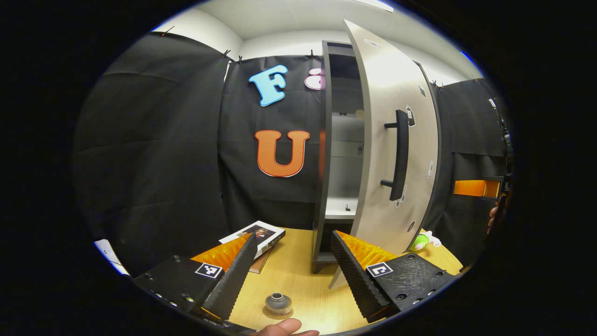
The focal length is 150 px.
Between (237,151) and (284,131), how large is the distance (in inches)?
12.04

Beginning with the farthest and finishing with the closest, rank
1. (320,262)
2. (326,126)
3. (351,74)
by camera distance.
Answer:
(351,74) → (320,262) → (326,126)

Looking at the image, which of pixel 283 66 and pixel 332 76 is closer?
pixel 332 76

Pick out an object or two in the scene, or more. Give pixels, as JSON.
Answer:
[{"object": "bottle", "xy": [278, 303]}]

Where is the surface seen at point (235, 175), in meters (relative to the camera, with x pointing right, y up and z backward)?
(-0.360, -0.040, -0.830)

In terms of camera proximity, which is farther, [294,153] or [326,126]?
[294,153]

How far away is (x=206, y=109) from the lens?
0.679 metres

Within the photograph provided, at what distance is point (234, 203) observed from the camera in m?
0.856

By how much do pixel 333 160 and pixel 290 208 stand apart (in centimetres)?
41.0

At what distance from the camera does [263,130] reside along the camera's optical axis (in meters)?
0.801

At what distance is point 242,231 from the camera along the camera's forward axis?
555 mm

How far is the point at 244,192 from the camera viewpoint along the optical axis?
84.0 centimetres

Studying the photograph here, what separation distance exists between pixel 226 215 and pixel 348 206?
796mm

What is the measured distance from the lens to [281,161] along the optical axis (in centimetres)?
80.0

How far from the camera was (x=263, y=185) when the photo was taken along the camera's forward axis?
81.9cm

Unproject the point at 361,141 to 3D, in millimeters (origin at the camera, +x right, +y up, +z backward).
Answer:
(271, 133, -571)

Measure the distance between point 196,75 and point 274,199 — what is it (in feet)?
3.163

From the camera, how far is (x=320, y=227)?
0.368m
